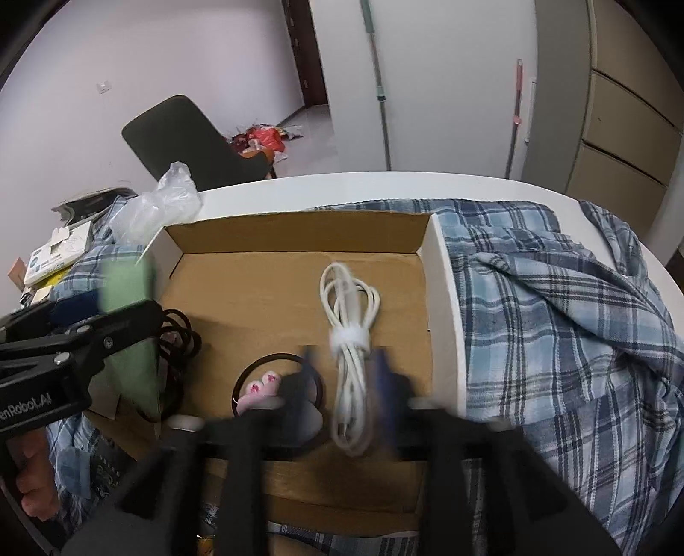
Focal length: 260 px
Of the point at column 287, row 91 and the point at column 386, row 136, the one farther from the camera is the point at column 287, row 91.
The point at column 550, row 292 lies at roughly 145 mm from the camera.
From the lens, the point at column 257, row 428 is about 65 mm away.
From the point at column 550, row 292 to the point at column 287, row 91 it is 3752 mm.
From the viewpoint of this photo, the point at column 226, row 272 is 209 mm away.
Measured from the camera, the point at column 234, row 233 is 204 mm away.
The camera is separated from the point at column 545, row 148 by 698 mm.
